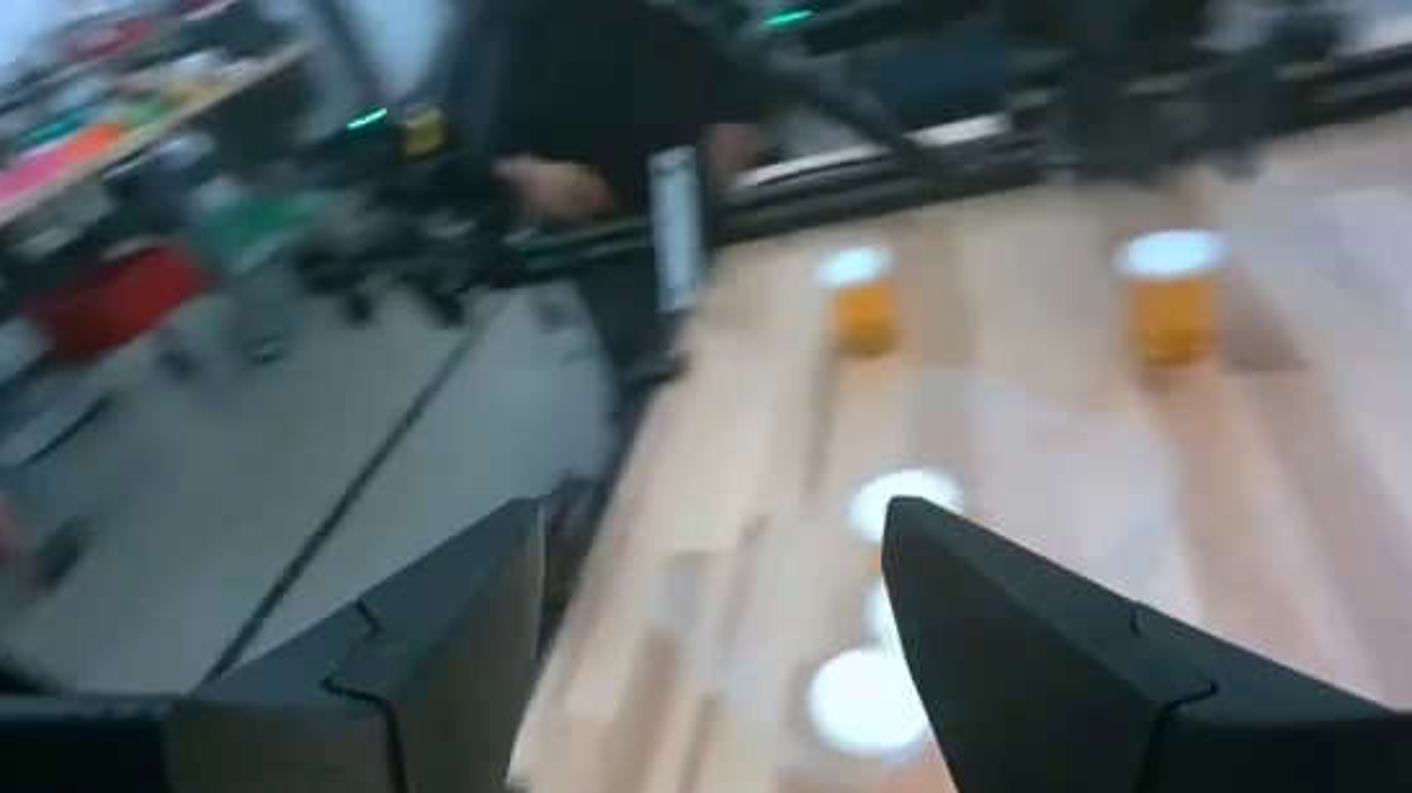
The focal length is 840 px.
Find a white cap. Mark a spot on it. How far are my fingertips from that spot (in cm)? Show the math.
Where the fingertips would meet: at (719, 532), depth ≈ 10.9 cm
White cap: at (872, 724), depth ≈ 37.3 cm
Forward = object depth - fingertip depth = 37.3 - 10.9 = 26.4 cm
Right of the fingertips ≈ 9.4 cm
Down from the fingertips ≈ 13.1 cm
Distance = √(forward² + right² + down²) = √(26.4² + 9.4² + 13.1²) = 30.9 cm
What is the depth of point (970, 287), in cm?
62.2
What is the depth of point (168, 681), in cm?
186.3
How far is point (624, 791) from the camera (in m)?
0.388
